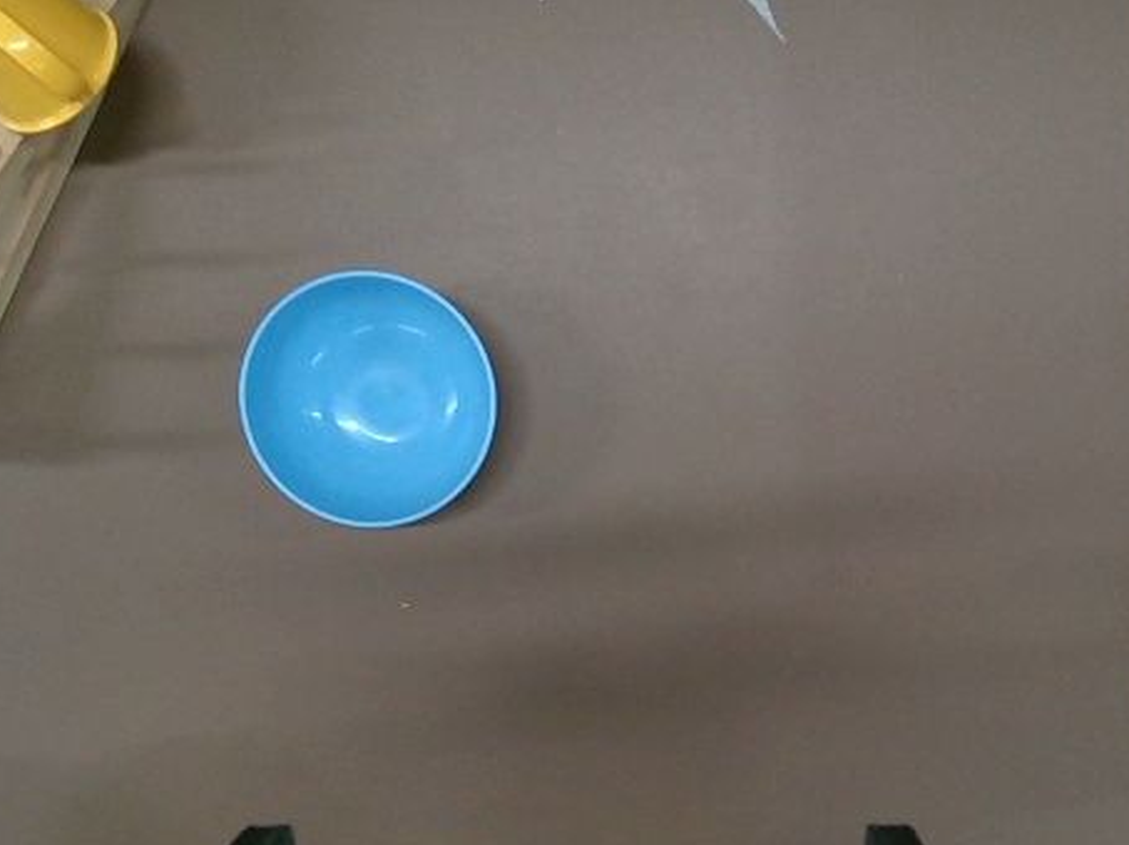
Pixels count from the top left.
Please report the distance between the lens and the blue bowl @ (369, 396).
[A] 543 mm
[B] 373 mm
[A]
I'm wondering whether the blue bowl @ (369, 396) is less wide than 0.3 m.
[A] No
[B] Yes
[B]
